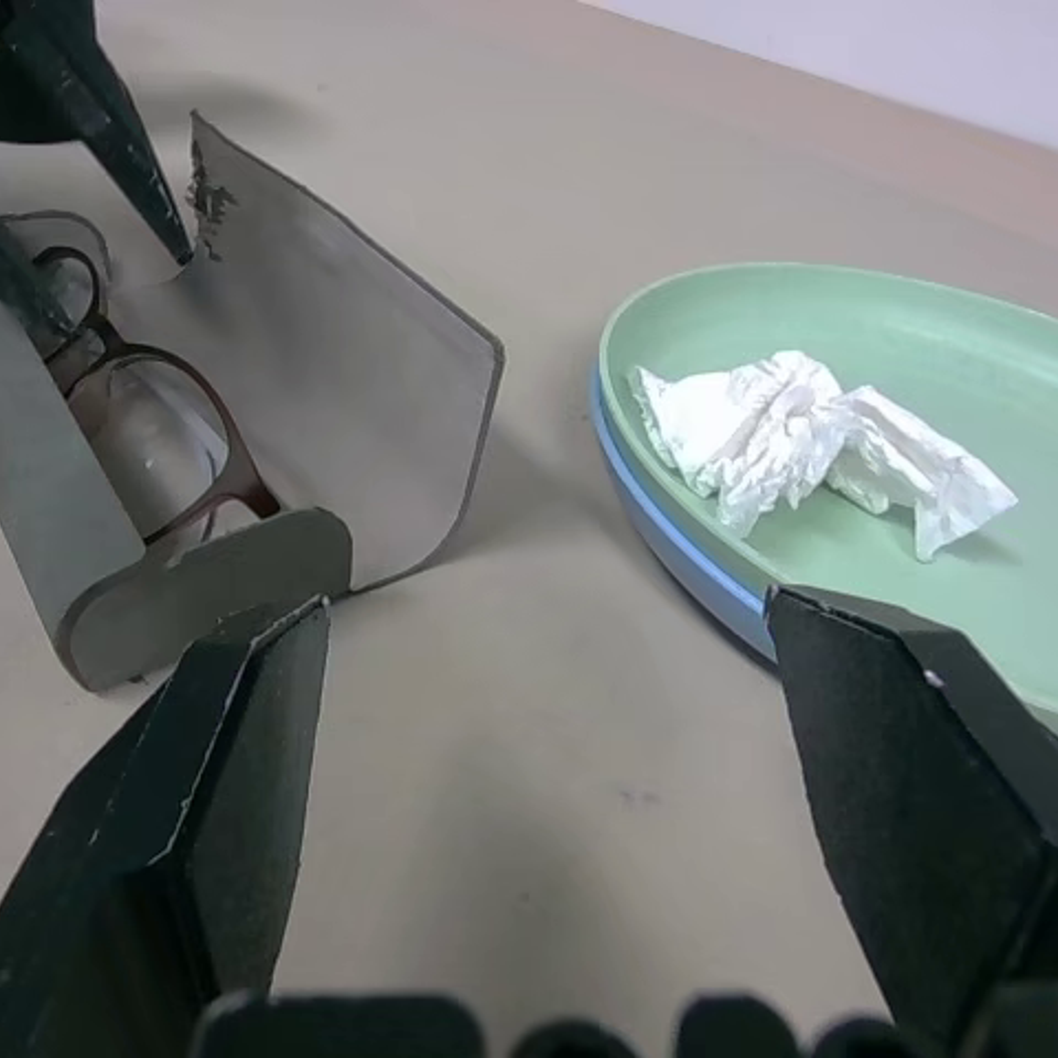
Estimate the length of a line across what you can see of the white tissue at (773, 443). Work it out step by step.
True span ≈ 7.4 cm
Edge pixels: (647, 425), (994, 475)
Span in pixels = sqrt((994 - 647)^2 + (475 - 425)^2) = 351 px
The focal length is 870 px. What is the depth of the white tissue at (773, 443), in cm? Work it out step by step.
Distance = focal length * true span / span in pixels = 870 * 7.4 / 351 = 18.3 cm
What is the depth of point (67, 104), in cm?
21.5
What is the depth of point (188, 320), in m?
0.26
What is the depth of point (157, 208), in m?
0.23
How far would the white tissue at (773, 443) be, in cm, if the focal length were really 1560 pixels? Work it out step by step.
Distance = focal length * true span / span in pixels = 1560 * 7.4 / 351 = 32.9 cm
